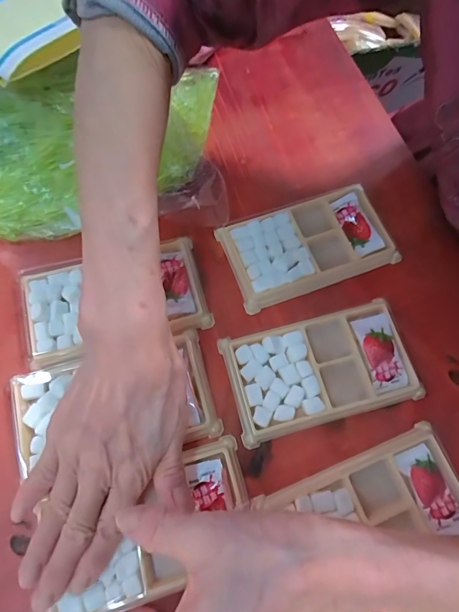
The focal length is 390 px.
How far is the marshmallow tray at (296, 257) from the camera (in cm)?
32.3
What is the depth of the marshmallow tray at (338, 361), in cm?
28.7
